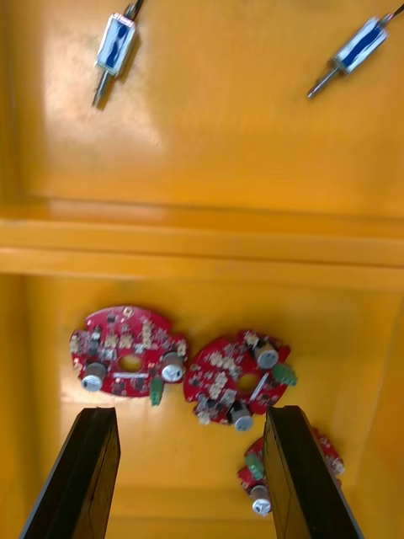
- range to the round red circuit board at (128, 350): 25.5 cm
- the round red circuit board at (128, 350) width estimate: 8.7 cm
